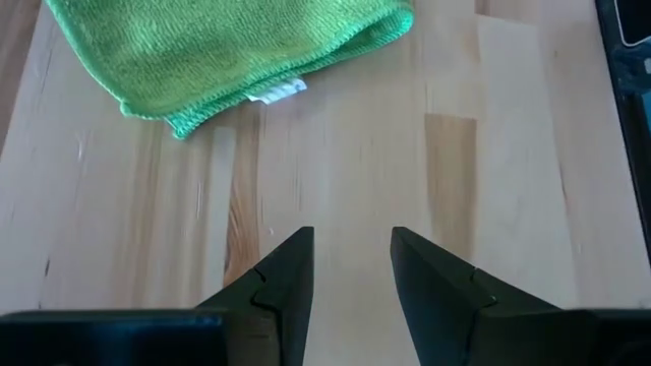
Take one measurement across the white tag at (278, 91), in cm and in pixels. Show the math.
Physical span ≈ 2.3 cm
Edge pixels: (256, 101), (303, 81)
Span in pixels = sqrt((303 - 256)^2 + (101 - 81)^2) = 51 px
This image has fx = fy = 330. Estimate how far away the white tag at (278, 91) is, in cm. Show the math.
Depth = focal length * physical span / span in pixels = 330 * 2.3 / 51 = 14.9 cm
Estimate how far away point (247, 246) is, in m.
0.138
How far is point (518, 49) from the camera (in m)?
0.197
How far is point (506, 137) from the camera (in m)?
0.180
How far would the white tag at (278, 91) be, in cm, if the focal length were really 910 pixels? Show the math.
Depth = focal length * physical span / span in pixels = 910 * 2.3 / 51 = 41.0 cm
